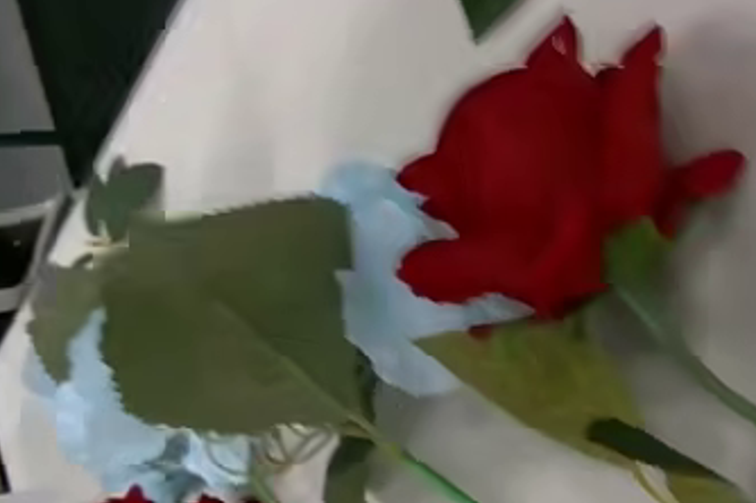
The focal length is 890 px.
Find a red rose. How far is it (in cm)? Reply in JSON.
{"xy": [533, 186], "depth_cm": 21.1}
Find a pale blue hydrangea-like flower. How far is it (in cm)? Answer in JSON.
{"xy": [376, 313], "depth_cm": 28.1}
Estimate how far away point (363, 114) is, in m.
0.356
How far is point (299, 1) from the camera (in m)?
0.373
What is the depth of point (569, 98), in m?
0.211
